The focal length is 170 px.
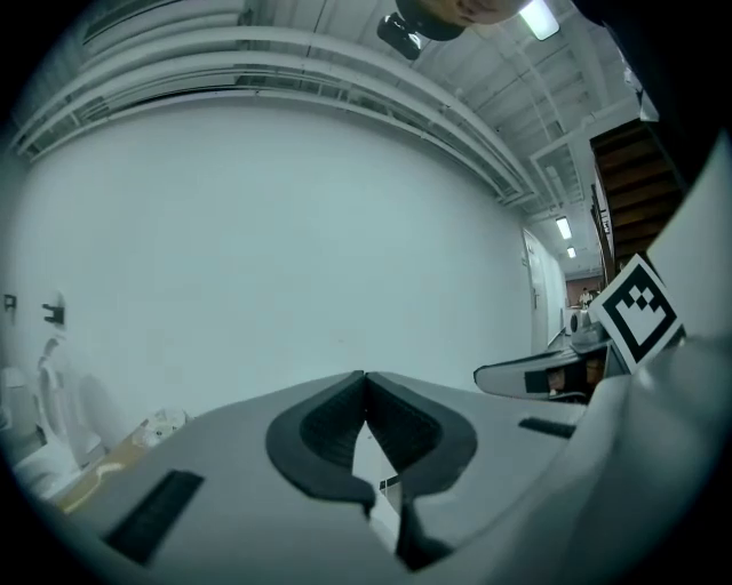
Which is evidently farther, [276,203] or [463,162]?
[463,162]

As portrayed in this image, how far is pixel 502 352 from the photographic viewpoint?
1.38 meters

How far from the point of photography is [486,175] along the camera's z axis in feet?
4.57

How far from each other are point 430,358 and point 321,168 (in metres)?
1.28

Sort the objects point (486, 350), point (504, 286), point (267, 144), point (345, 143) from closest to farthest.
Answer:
point (267, 144) < point (345, 143) < point (486, 350) < point (504, 286)

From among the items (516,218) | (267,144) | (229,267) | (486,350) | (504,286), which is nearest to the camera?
(229,267)

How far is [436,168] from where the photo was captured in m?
1.34

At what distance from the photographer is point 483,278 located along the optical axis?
135.1cm

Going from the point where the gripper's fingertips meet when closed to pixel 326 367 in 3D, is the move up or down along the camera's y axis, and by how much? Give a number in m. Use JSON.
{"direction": "down", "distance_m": 0.282}

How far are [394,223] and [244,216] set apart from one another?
0.80 metres

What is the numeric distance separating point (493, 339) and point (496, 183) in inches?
70.06

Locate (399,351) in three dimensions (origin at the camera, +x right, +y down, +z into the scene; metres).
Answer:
(0.177, 0.320, 0.889)

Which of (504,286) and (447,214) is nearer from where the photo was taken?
(447,214)

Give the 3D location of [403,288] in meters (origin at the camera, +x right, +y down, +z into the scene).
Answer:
(0.205, -0.019, 0.956)

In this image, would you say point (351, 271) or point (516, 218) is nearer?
point (351, 271)

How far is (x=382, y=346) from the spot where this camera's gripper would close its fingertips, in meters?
0.78

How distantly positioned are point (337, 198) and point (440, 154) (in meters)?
1.34

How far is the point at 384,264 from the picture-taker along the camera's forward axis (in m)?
0.93

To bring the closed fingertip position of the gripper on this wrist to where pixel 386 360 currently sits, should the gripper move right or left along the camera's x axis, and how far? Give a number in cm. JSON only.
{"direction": "right", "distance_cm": 9.1}

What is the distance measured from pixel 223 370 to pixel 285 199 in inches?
31.84

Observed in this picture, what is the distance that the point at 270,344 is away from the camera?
63.5cm

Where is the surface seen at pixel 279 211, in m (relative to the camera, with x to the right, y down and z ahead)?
(-0.407, -0.376, 0.717)

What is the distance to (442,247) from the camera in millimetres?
1159

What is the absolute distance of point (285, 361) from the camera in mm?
650

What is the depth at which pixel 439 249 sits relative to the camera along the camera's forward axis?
1.14 metres

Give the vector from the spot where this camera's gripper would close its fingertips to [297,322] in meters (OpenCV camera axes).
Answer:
(-0.298, 0.077, 0.585)

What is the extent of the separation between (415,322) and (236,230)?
101.6cm
